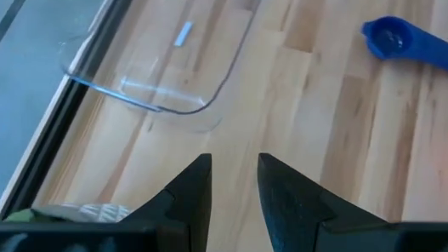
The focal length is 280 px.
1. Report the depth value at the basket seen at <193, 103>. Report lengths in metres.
0.354 metres.
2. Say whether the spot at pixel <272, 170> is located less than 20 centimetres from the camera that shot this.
Yep.
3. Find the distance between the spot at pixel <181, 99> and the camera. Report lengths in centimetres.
35.6 centimetres.
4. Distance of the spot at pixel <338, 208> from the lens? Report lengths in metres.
0.065 metres.
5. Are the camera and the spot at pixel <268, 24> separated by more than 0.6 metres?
Nope.
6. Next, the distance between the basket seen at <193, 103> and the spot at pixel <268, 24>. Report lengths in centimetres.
15.0 centimetres.
